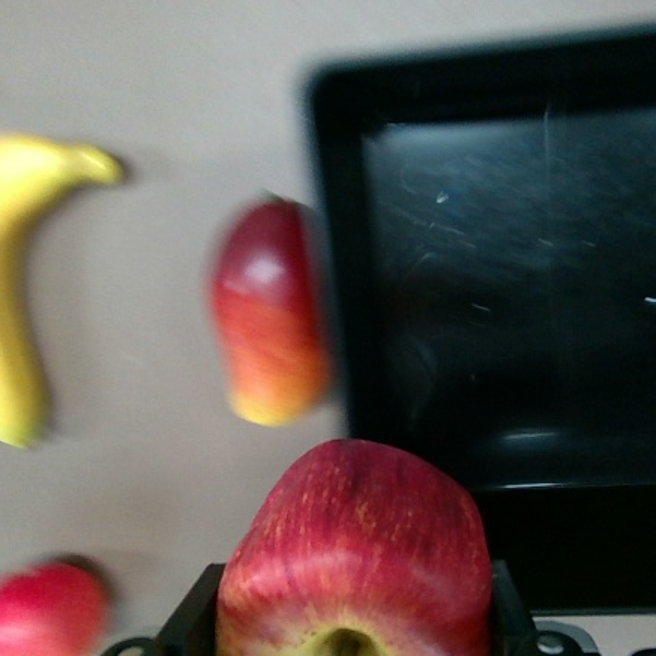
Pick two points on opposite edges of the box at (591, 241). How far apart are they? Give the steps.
True size ≈ 24.8 cm
Endpoints: (588, 38), (598, 613)
Size in the image = √((598 - 588)² + (613 - 38)²) = 575 px
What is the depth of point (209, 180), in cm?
32.0
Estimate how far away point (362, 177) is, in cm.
29.0
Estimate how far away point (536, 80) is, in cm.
24.8
